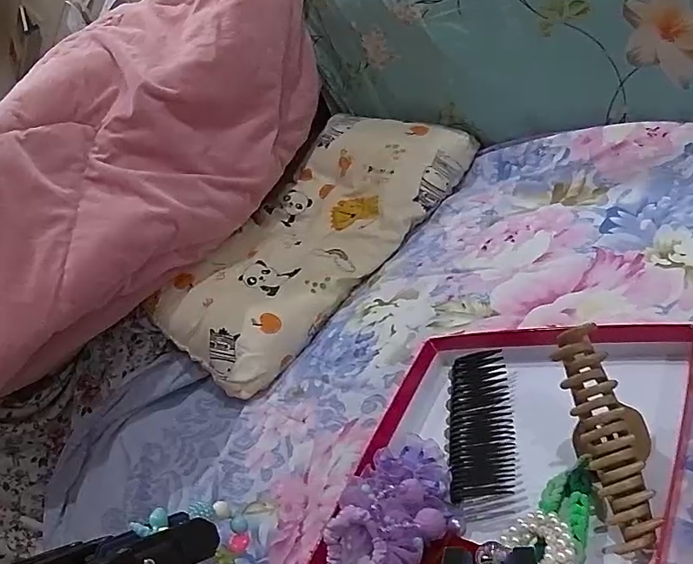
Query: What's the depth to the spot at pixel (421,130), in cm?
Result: 69.8
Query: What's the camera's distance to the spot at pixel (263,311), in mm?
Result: 593
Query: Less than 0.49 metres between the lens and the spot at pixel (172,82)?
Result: No.
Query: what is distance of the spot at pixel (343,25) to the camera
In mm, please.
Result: 706
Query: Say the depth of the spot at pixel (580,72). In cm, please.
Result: 51.5
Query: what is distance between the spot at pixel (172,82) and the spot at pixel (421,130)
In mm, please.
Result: 329
